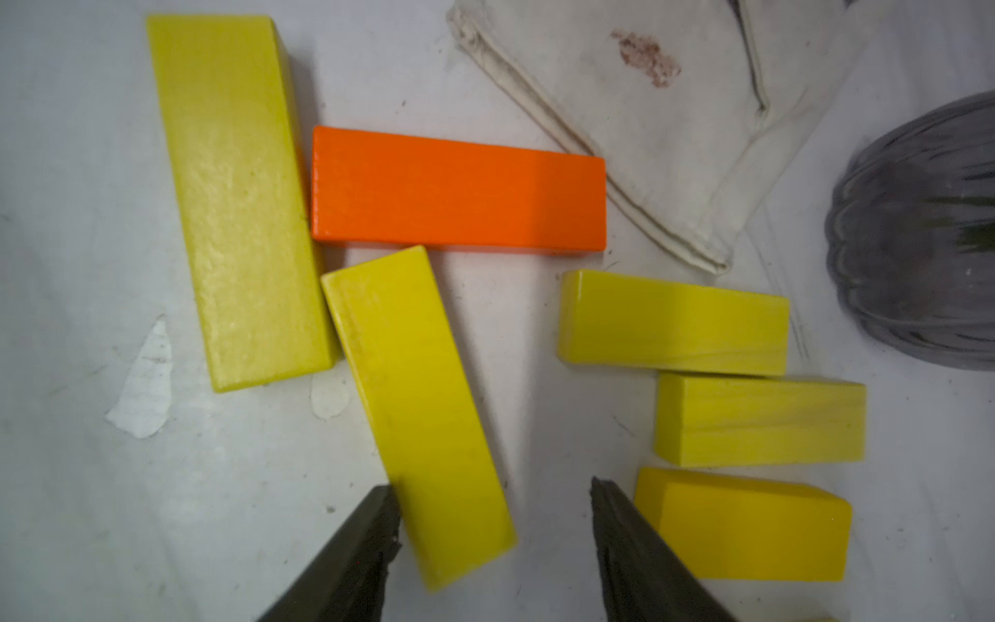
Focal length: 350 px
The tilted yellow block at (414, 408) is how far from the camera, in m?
approx. 0.098 m
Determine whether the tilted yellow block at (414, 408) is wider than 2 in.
nope
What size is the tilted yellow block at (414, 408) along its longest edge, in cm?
approx. 8.7 cm
